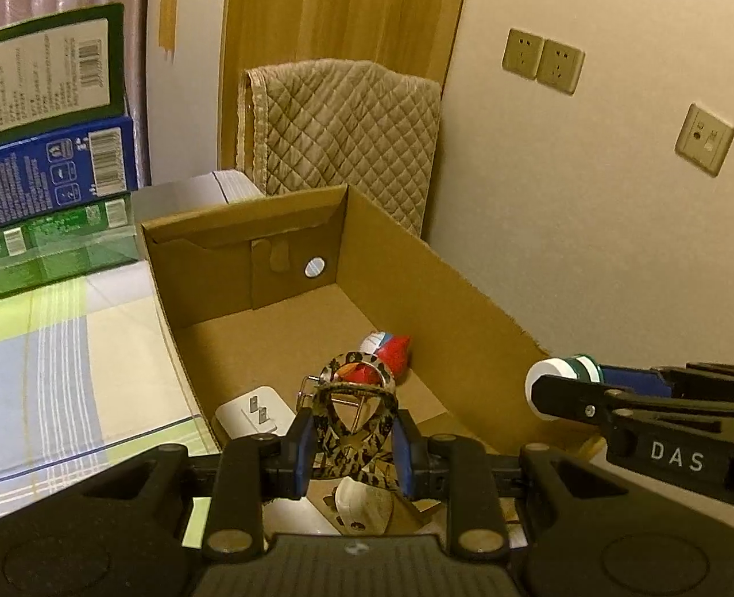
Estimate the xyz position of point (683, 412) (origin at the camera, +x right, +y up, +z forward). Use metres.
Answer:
(0.115, -0.040, 0.121)

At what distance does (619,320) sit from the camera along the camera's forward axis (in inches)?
27.62

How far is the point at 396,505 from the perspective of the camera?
29.2 cm

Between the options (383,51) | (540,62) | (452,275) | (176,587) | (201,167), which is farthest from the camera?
(201,167)

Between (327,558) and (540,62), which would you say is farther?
(540,62)

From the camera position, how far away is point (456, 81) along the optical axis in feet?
2.76

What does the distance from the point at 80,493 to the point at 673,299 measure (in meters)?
0.79

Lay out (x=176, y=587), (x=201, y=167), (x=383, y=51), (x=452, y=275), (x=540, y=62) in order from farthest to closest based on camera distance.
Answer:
(x=201, y=167) > (x=383, y=51) > (x=540, y=62) > (x=452, y=275) > (x=176, y=587)

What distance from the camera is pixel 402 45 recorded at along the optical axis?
0.74 metres

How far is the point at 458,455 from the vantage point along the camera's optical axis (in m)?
0.09

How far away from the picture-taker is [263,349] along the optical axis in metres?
0.41

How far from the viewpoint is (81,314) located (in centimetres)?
39.9

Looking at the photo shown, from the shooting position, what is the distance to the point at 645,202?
0.60 metres

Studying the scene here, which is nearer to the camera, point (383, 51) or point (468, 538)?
point (468, 538)

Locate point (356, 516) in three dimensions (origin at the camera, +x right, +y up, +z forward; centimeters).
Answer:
(-0.6, -14.4, 25.8)

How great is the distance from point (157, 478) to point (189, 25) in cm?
88.9

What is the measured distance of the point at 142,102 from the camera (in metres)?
1.17

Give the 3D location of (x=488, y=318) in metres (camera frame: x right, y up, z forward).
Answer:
(0.091, -0.015, 0.313)

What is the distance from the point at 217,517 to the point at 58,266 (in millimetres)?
492

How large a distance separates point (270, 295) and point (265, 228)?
0.278 feet

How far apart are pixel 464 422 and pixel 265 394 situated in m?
0.18

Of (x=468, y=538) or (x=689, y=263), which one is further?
(x=689, y=263)

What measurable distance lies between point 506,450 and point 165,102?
3.630 feet
